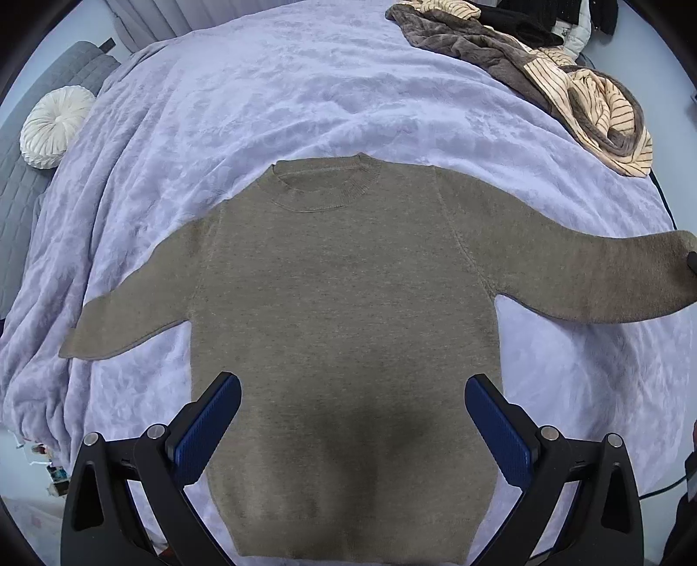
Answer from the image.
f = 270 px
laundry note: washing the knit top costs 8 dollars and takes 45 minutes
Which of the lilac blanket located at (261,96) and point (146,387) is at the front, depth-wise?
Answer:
point (146,387)
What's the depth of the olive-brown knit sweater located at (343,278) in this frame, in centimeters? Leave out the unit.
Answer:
32.5
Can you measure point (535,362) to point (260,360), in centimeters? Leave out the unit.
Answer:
34.9
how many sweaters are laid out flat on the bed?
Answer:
there's one sweater laid out flat.
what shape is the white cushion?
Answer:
the white cushion is round.
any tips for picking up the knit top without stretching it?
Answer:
support it from underneath, don't tug the sleeves
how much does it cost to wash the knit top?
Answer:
it costs 8 dollars to wash.
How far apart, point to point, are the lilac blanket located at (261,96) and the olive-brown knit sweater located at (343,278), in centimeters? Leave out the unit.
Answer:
45.0
